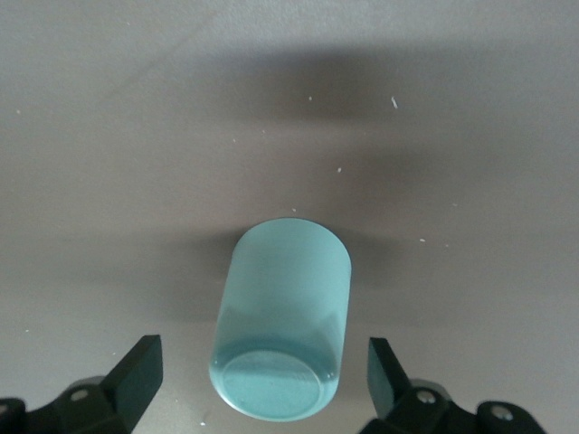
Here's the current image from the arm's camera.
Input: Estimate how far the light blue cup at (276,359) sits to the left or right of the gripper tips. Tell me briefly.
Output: From here, 0.5 centimeters to the right.
